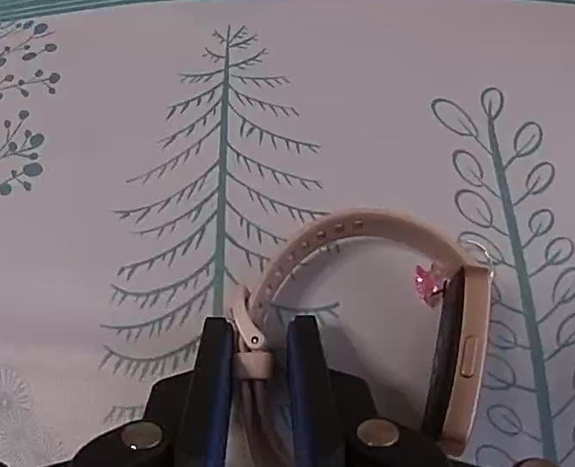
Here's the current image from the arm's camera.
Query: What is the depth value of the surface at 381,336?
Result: It's about 5.2 inches away.
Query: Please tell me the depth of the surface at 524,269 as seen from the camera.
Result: Estimated at 5.4 inches.
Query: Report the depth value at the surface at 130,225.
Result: That's 5.9 inches.
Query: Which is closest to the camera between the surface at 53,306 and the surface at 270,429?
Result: The surface at 270,429 is the nearer one.
